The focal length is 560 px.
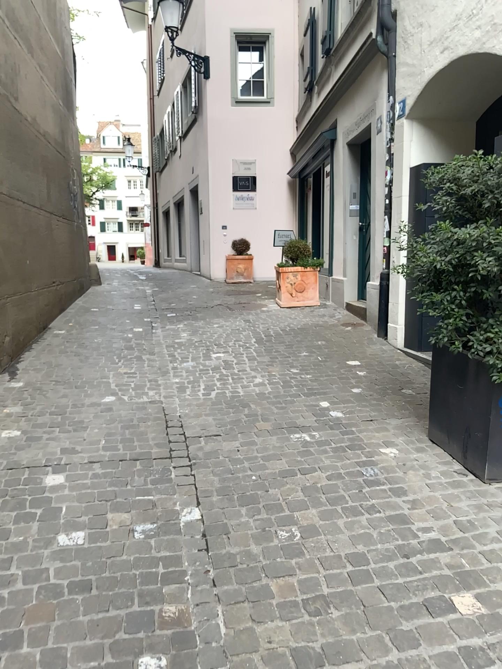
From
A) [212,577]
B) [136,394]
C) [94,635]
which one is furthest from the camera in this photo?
[136,394]

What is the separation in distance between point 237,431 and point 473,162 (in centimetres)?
201

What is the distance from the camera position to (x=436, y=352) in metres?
3.03

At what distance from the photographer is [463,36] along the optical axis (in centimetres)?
391

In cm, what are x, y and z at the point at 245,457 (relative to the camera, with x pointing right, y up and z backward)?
(-2, -73, -312)

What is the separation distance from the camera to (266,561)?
2213 millimetres

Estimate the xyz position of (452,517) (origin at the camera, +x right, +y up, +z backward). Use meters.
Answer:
(0.89, -0.84, -2.45)

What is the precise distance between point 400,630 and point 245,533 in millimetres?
765

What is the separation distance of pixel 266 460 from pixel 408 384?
167 centimetres

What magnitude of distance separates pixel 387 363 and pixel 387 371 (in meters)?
0.25

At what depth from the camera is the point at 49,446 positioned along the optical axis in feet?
10.4

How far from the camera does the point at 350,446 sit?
3.19 metres

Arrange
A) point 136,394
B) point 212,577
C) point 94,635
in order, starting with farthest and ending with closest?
point 136,394 > point 212,577 > point 94,635

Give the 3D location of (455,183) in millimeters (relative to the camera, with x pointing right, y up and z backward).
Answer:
(1070, 753, -2906)

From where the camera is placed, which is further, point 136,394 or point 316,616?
point 136,394

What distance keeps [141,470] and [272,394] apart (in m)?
1.40

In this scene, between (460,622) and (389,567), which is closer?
(460,622)

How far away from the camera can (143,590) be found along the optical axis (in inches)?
80.7

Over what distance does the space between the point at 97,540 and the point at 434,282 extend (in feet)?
6.92

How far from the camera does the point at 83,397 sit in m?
4.03

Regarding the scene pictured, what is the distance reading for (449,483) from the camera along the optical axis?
2732mm

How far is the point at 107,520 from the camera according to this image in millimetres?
2473
